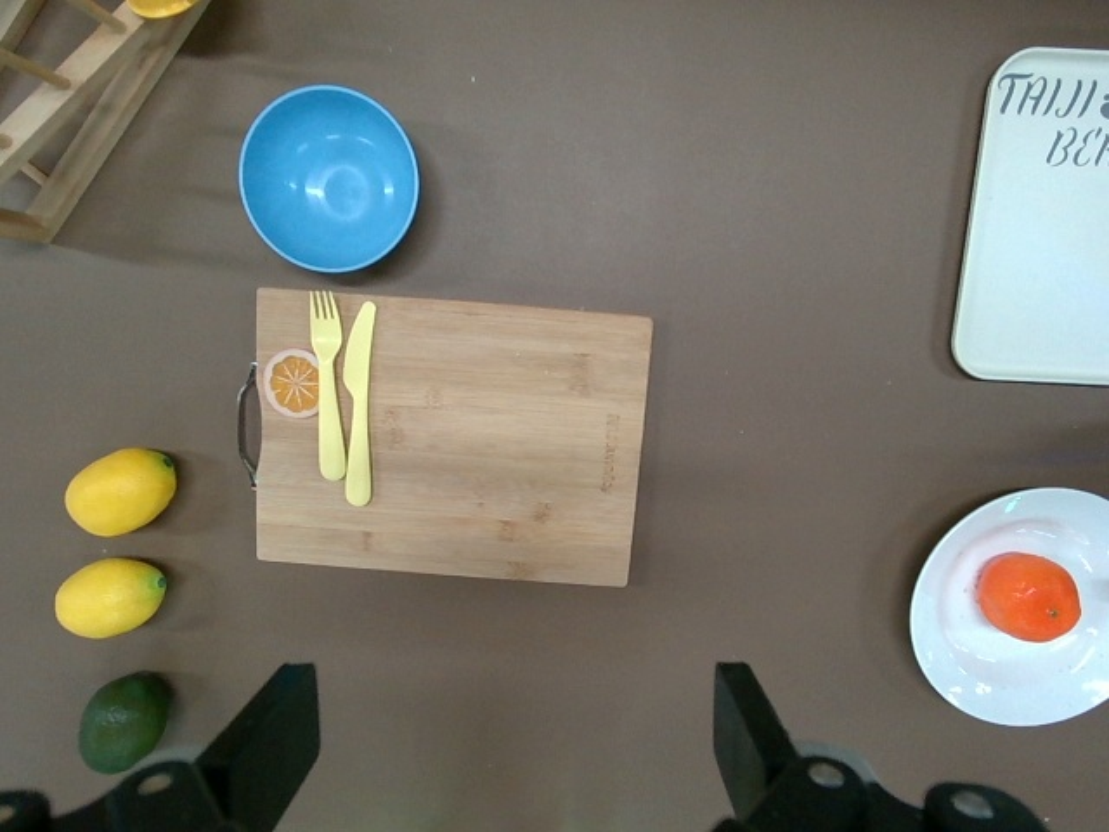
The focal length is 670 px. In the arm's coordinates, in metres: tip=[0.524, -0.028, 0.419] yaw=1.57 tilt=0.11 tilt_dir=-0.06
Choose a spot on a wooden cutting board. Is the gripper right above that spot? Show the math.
Wooden cutting board: pixel (506, 408)
Where the gripper would land: (550, 400)
Gap right in the image: about -0.038 m
Gap up in the image: about -0.006 m
Image right, in the arm's axes = (cos(yaw), sin(yaw)) = (cos(1.57), sin(1.57)) = (0.001, 1.000)
Image up, in the arm's axes = (-sin(yaw), cos(yaw)) = (-1.000, 0.001)
Move = gap right * image right + gap up * image up = -0.038 * (0.001, 1.000) + (-0.006) * (-1.000, 0.001) = (0.006, -0.038) m
Target = tip + move = (0.524, -0.028) + (0.006, -0.038) = (0.530, -0.066) m
Length of the move = sqrt(0.006^2 + (-0.038)^2) = 0.038 m
Lined up (within 0.02 m)? 0.038 >= 0.02, so no
